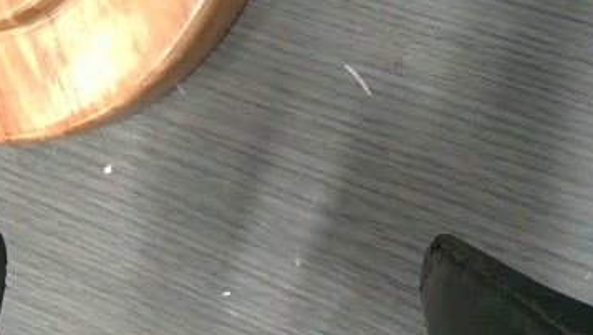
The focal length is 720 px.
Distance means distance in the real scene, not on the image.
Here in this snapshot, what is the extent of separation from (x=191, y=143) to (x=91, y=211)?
39mm

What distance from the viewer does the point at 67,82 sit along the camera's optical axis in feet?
0.593

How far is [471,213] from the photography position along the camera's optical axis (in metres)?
0.183

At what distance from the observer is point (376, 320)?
0.194 metres

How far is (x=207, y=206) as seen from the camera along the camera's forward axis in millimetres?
200

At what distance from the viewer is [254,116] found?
0.192 m

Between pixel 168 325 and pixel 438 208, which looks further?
pixel 168 325

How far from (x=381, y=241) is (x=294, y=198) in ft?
0.084

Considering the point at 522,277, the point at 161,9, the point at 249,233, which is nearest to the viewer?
the point at 522,277

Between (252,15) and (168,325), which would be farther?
(168,325)

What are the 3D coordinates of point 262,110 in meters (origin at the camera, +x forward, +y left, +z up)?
(0.192, 0.010, 0.015)

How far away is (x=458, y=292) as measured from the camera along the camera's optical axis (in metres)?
0.131

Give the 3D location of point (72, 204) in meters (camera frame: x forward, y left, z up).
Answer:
(0.211, 0.068, -0.011)

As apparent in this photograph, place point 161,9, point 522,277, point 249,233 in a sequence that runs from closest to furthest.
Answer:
point 522,277, point 161,9, point 249,233

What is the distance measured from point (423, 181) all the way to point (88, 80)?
0.291 feet

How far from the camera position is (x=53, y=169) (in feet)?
0.689

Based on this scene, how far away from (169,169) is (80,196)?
31mm

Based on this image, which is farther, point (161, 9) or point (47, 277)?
point (47, 277)

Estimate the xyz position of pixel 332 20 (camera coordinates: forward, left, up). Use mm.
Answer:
(183, -8, 37)

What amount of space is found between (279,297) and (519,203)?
0.222ft

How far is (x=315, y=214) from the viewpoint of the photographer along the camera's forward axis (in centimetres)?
19.3

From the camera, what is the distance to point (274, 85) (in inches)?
7.46

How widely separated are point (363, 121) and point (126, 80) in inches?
2.40
